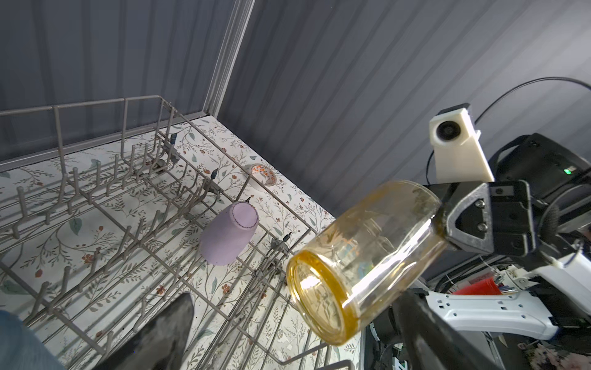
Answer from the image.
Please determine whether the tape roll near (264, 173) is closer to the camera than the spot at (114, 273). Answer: no
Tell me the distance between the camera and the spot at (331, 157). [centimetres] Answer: 69.6 centimeters
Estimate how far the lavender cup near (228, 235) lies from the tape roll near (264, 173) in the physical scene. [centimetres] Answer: 36.3 centimeters
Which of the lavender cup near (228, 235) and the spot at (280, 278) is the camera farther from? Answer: the spot at (280, 278)
